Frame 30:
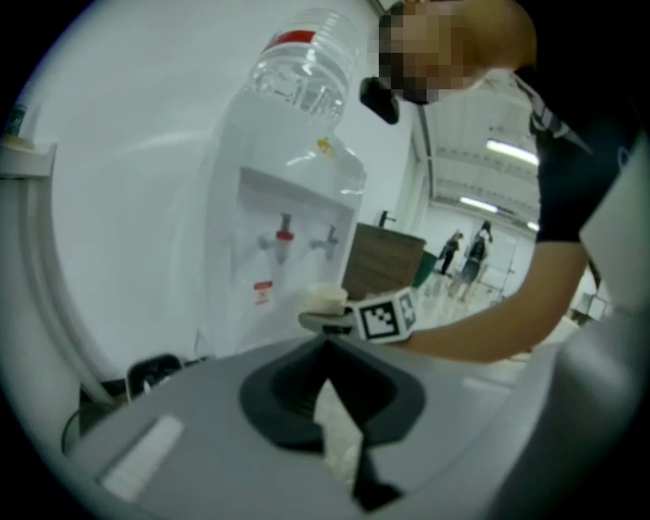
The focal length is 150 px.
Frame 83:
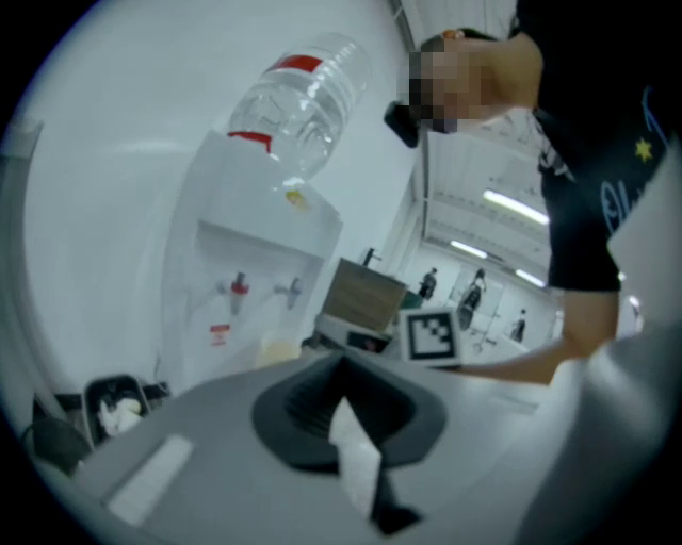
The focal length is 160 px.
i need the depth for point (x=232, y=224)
Maybe 6.4 inches.

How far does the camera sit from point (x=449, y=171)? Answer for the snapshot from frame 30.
Maybe 113.8 inches.

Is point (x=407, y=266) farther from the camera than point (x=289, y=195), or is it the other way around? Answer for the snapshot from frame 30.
It's point (x=407, y=266).

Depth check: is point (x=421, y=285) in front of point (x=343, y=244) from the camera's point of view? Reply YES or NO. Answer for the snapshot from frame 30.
NO

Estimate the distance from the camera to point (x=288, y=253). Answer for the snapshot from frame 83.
Looks like 11.5 inches.

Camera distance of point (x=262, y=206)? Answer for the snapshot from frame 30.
That's 7.5 inches.

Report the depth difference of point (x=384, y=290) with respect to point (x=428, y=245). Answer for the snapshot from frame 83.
I'd say -158.7 inches.

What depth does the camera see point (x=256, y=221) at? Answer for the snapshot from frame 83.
It's 7.3 inches away.

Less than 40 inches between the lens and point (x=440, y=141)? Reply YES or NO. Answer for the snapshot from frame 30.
NO

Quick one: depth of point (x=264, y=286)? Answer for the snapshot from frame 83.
Its depth is about 10.8 inches.

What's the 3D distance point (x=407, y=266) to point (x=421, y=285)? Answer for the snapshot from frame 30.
Close to 81.9 inches.

